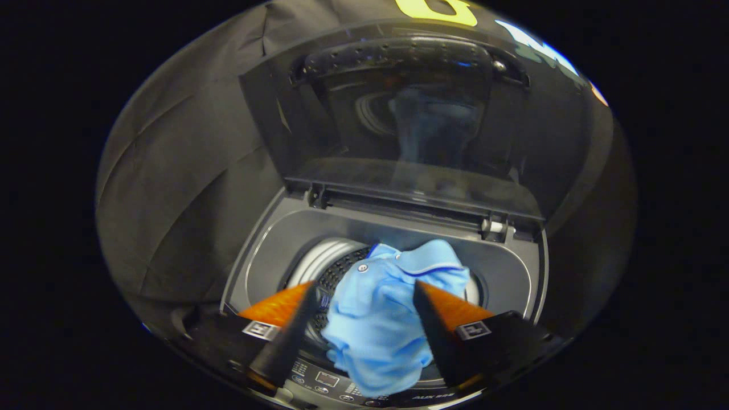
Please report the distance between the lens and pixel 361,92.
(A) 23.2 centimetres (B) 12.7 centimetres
B

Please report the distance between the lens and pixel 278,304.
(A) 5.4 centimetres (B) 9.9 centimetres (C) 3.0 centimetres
B

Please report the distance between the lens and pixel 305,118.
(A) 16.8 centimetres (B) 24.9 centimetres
A

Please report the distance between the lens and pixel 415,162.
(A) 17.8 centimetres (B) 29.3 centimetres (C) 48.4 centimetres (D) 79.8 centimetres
A

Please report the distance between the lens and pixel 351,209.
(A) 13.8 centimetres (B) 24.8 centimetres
B

